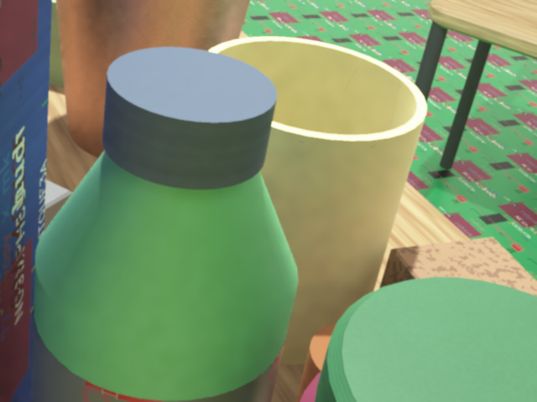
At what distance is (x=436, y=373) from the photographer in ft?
0.451

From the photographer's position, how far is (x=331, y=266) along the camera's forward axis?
10.40 inches

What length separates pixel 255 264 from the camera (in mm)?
157

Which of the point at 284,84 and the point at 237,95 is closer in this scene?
the point at 237,95

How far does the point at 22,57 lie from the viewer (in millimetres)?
163

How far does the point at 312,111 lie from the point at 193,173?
0.169 m

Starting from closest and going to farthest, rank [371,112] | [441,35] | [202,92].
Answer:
1. [202,92]
2. [371,112]
3. [441,35]

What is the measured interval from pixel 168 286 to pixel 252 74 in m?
0.042

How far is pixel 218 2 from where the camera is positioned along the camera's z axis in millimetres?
333

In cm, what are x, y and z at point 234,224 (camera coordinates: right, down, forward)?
(-0.6, 0.4, 15.3)

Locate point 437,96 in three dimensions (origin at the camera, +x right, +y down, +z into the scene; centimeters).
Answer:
(43.9, -27.1, 223.7)

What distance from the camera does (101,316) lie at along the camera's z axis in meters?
0.151

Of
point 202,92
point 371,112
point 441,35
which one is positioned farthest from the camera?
point 441,35

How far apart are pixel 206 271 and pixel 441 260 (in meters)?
0.141

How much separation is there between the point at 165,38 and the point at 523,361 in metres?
0.226

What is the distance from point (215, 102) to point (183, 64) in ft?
0.051

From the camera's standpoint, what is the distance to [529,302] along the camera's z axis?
0.158 metres

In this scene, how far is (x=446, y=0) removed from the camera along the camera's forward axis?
140.5 centimetres

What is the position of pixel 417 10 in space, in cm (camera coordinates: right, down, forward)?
(48.6, -62.3, 281.0)

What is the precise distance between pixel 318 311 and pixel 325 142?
62 millimetres

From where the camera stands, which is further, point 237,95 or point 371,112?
point 371,112

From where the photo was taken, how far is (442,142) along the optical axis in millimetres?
2013
